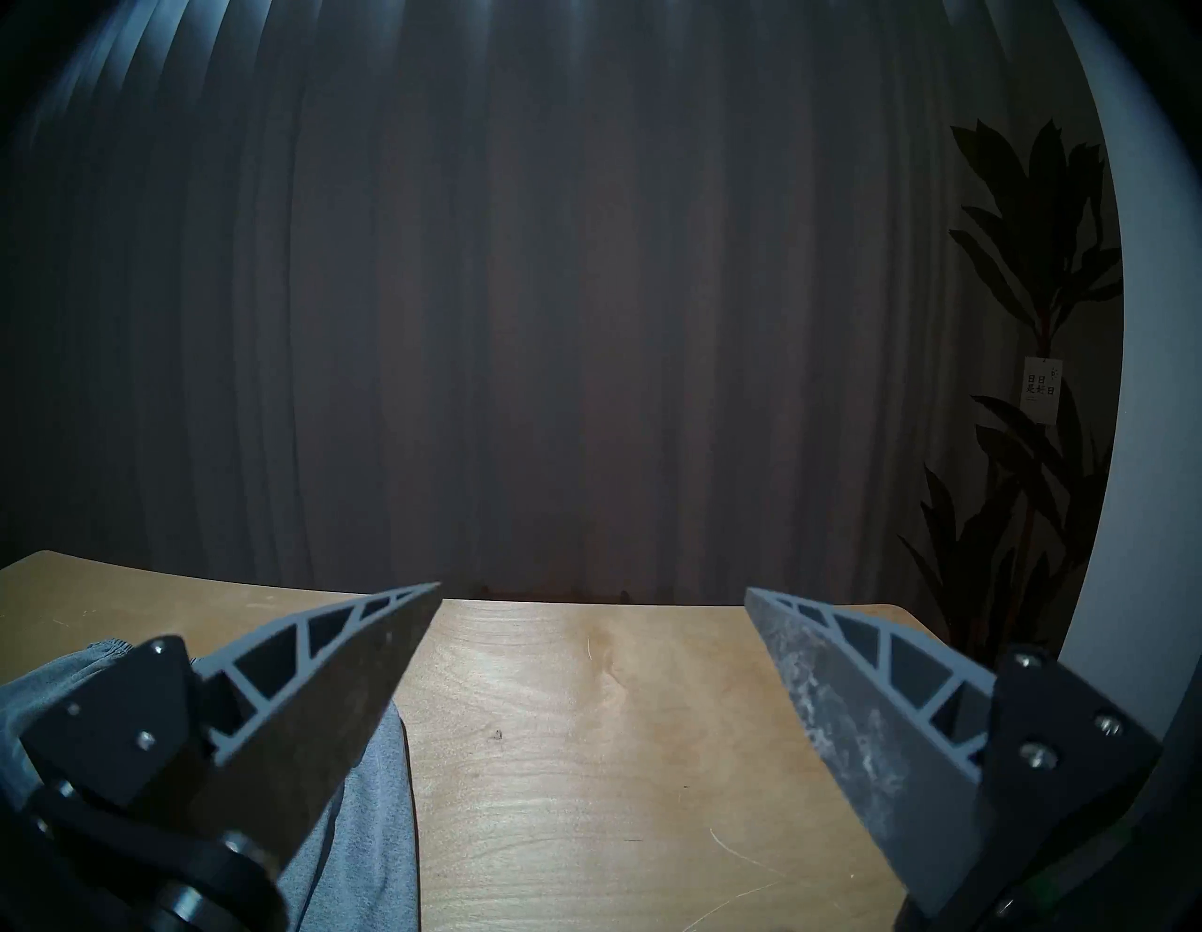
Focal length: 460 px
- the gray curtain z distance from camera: 1.004 meters
